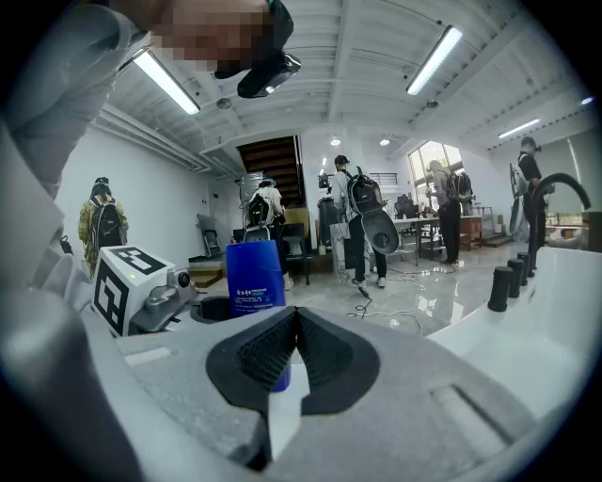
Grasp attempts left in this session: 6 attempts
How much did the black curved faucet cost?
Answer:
The photo can't show what the faucet cost.
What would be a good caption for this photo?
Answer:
A gripper's view of a bright workshop where several people wearing backpacks stand around the room.
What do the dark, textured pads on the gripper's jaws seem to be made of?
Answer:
Black rubber or soft plastic
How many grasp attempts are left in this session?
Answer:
6 attempts
Estimate how far from the lens the point @ (x=256, y=276) is. Give it in centimetres. Reply in plain English.
Answer:
It's 12.6 cm away.
For the log: distance between the point @ (x=256, y=276) and the point at (x=381, y=309) in centimetres? Reply in plain English.
Answer:
Just about 138.8 cm.
Which has more distance from the camera: the point at (x=407, y=245) or the point at (x=206, y=301)? Reply in plain English.
Answer:
The point at (x=407, y=245), I'd say.
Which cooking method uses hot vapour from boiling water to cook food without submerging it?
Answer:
Steaming
